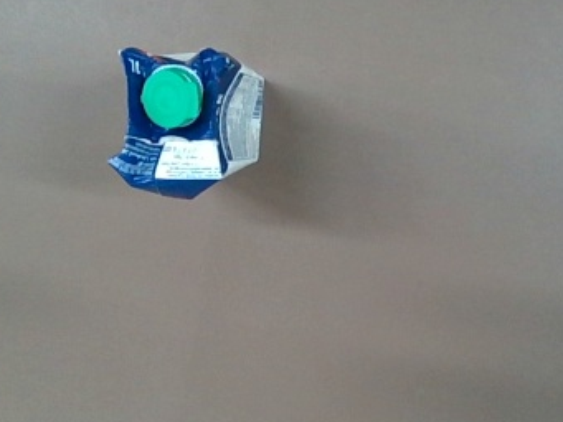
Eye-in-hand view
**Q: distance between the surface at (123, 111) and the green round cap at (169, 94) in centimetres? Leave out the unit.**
21.6

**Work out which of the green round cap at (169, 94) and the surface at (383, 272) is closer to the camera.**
green round cap at (169, 94)

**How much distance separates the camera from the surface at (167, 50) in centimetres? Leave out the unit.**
53.2

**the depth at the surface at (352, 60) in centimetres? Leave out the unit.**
52.4

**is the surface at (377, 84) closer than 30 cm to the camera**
No.

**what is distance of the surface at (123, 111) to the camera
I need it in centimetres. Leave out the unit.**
54.2

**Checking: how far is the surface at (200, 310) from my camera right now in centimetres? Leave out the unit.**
56.5

